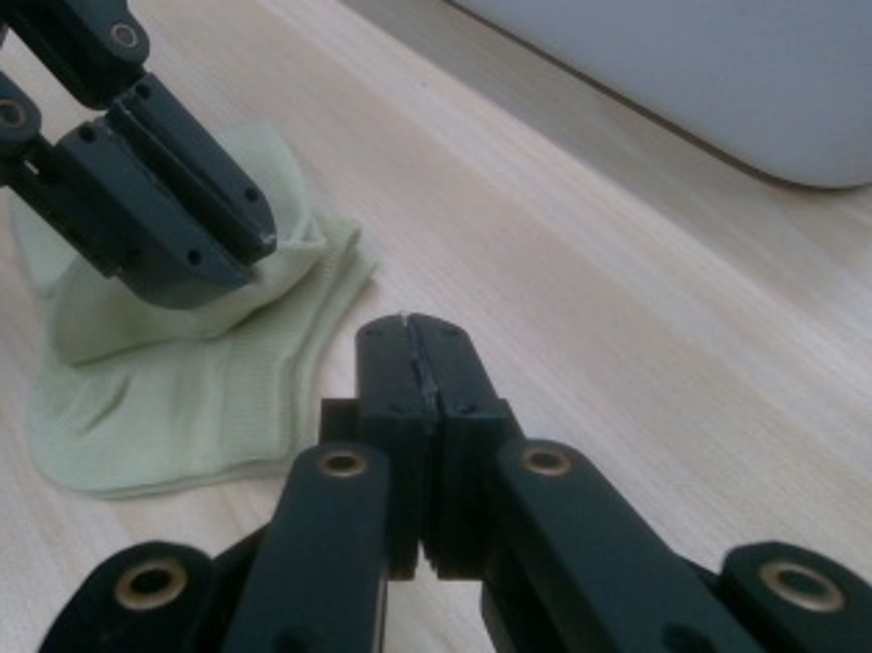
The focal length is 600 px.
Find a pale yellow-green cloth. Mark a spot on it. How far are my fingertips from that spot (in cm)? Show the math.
Where the fingertips would meet: pixel (398, 358), depth ≈ 11.2 cm
Pale yellow-green cloth: pixel (173, 405), depth ≈ 15.7 cm
Ahead = object depth - fingertip depth = 15.7 - 11.2 = 4.5 cm
Right of the fingertips ≈ -5.5 cm
Down from the fingertips ≈ 1.5 cm
Straight-line distance = √(ahead² + right² + down²) = √(4.5² + (-5.5)² + 1.5²) = 7.3 cm
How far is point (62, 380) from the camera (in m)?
0.163
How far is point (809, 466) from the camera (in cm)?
13.6
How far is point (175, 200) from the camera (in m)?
0.118
